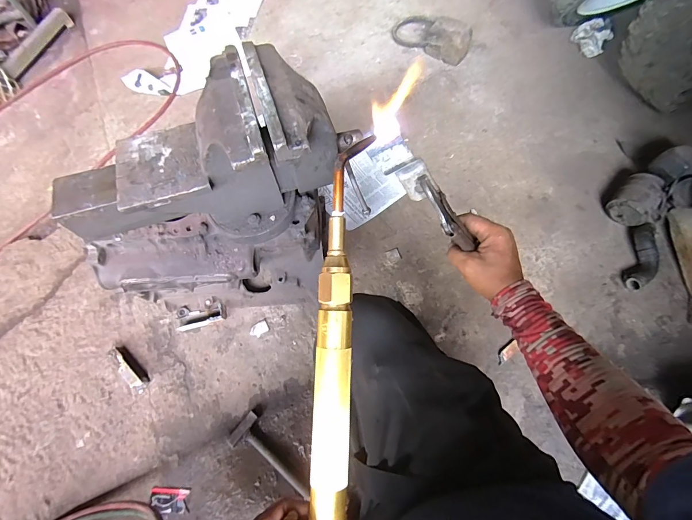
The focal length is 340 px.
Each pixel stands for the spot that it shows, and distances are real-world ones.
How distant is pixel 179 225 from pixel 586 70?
1.460 meters

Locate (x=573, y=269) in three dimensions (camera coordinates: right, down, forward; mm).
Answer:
(621, 26, 924)

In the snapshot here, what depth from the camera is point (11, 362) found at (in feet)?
2.954

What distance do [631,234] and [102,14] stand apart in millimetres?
2199

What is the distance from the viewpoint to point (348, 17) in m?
1.407

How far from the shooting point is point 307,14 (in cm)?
141.1

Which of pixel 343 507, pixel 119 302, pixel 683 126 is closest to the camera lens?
pixel 343 507

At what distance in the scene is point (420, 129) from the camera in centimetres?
114.8

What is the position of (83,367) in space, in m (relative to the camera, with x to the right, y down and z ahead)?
(-0.678, 0.278, 0.874)

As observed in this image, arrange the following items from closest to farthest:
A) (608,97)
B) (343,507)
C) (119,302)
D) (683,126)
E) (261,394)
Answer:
(343,507)
(261,394)
(119,302)
(683,126)
(608,97)

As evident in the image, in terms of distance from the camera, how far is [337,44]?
132.9 centimetres

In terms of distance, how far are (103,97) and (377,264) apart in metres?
1.224

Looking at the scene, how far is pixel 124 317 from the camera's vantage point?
3.019 ft

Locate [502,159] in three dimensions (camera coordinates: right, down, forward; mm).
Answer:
(502, -323, 1086)

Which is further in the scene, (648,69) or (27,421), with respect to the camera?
(648,69)

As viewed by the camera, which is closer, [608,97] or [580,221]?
[580,221]

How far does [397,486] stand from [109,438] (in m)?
0.786

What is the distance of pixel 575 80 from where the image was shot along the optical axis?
3.939 ft

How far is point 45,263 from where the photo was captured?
39.45 inches

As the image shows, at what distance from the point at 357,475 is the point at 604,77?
1523mm

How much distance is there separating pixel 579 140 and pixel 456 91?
43.9 cm

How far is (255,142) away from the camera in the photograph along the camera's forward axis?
1.321 ft

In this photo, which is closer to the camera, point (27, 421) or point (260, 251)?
point (260, 251)
